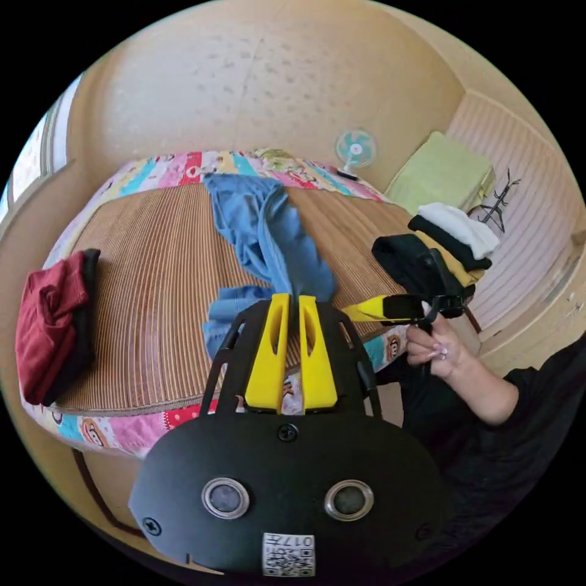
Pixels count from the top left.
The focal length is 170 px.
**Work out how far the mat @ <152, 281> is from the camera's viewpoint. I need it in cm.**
36.1

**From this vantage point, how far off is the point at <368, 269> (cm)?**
59.2

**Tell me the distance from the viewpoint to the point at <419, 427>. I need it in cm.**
38.7

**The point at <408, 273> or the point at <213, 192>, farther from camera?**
point at <213, 192>

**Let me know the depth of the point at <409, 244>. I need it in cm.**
58.4

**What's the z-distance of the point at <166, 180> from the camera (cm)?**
67.5

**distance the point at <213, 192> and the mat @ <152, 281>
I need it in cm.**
51.9

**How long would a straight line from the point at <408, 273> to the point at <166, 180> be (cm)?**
130.1

